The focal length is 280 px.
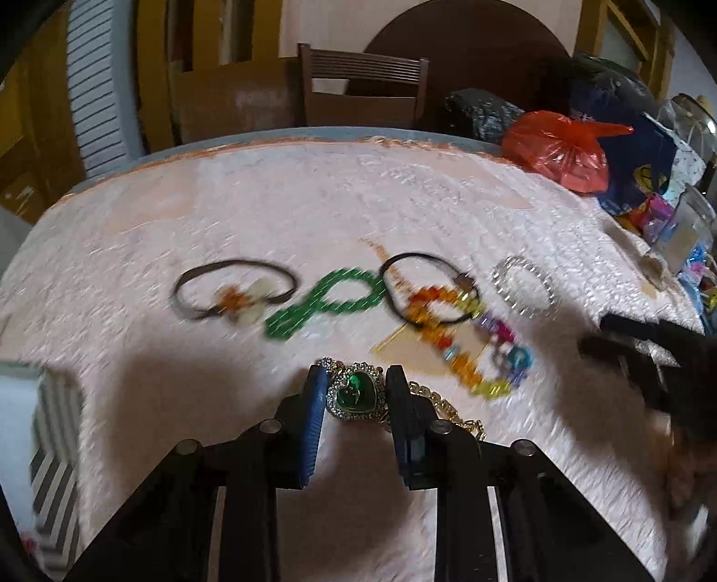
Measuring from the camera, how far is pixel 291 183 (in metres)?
0.249

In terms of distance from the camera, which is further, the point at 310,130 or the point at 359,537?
the point at 310,130

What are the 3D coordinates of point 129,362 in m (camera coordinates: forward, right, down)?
(0.113, -0.128, 0.038)

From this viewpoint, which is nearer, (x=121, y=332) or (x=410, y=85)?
(x=121, y=332)

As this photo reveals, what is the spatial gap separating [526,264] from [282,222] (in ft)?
0.670

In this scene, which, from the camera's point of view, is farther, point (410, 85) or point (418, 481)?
point (410, 85)

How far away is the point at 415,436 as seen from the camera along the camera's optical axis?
0.075 metres

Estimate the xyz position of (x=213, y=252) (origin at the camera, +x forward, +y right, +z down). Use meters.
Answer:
(0.176, -0.101, -0.028)

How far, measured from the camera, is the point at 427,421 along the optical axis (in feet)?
0.270

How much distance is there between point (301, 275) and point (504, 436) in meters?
0.148

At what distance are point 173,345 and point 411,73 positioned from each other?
0.873m

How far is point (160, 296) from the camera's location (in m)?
0.146

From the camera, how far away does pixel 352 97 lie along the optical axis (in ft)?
2.054

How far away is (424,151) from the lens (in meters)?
0.349

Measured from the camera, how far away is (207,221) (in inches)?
7.89

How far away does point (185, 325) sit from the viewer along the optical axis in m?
0.135

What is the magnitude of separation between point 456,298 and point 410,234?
0.066m

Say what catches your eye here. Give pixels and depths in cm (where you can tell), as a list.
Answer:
- silver sparkly bracelet (523, 285)
- gold chain (444, 413)
- multicoloured bead bracelet (476, 342)
- blue bag (640, 174)
- red plastic bag (558, 151): 35.1 cm
- pink tablecloth (266, 201): 22.4 cm
